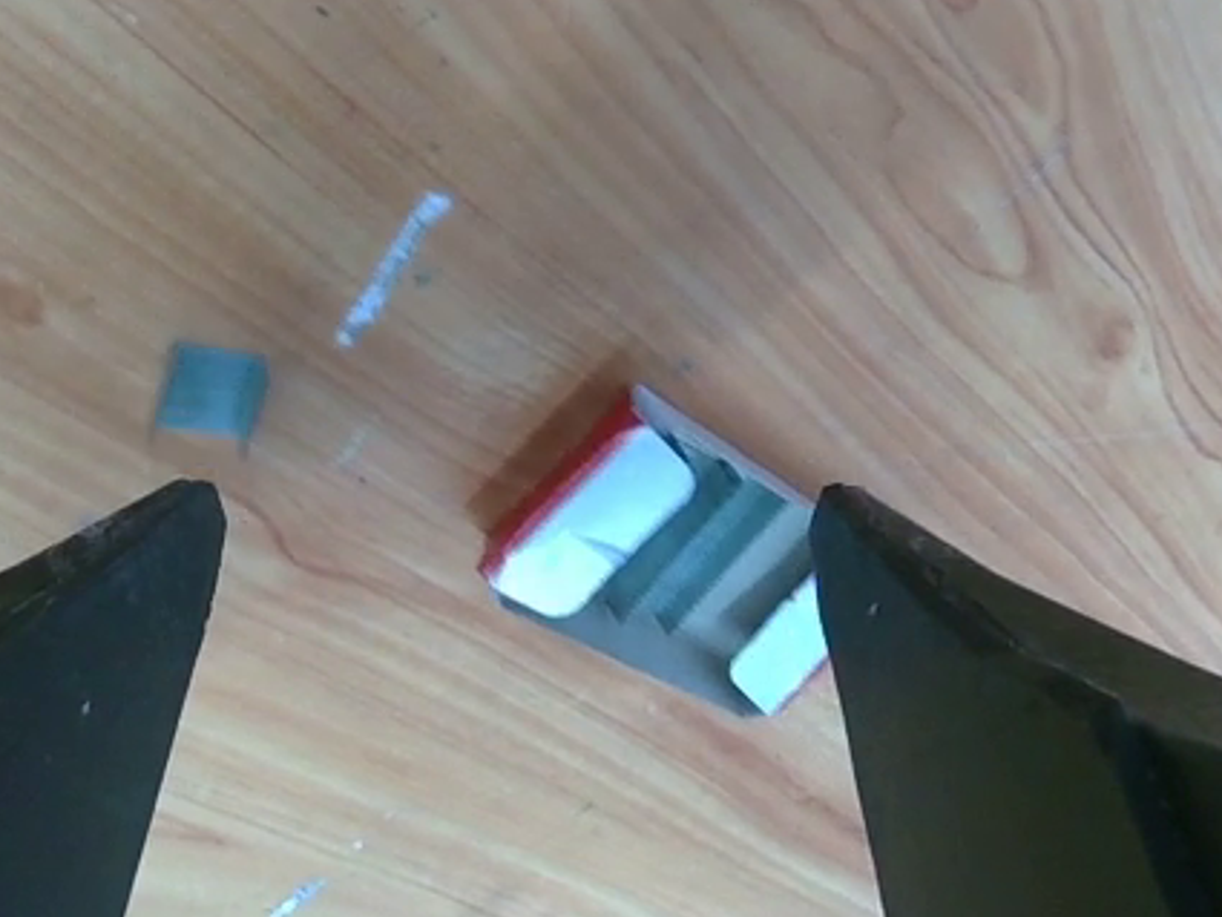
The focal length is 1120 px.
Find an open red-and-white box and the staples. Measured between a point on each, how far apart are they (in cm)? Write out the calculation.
Open red-and-white box: at (642, 547), depth ≈ 18.4 cm
Staples: at (211, 389), depth ≈ 15.4 cm
Difference across the image ≈ 6.7 cm
Depth difference = 18.4 - 15.4 = 3.0 cm
Straight-line distance = √(difference across the image² + depth difference²) = √(6.7² + 3.0²) = 7.3 cm
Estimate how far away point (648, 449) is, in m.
0.167
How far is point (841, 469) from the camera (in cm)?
20.3
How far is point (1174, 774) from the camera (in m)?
0.064
